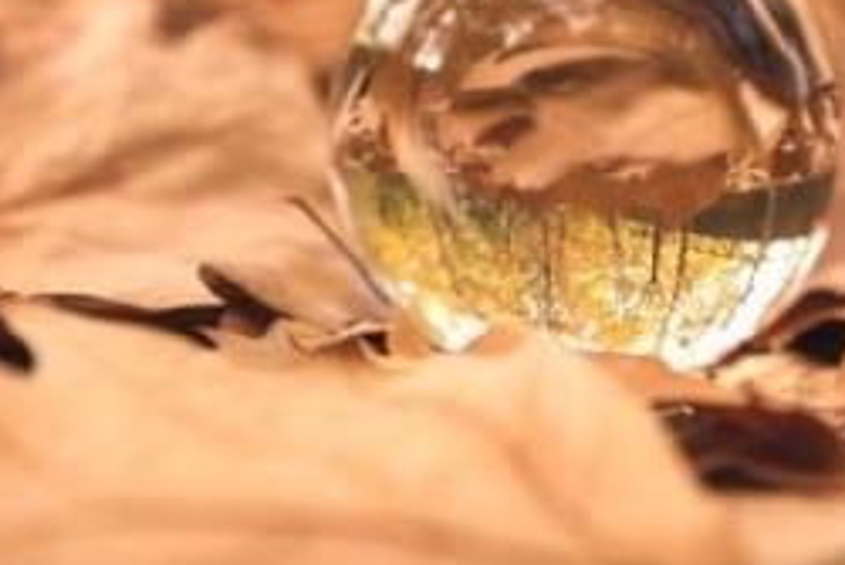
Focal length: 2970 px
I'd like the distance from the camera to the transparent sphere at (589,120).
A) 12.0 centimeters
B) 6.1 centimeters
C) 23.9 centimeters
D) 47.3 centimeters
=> D) 47.3 centimeters
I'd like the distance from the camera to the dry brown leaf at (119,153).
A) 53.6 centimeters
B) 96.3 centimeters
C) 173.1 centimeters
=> A) 53.6 centimeters
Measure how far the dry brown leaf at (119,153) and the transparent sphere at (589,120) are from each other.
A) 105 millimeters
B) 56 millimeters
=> A) 105 millimeters
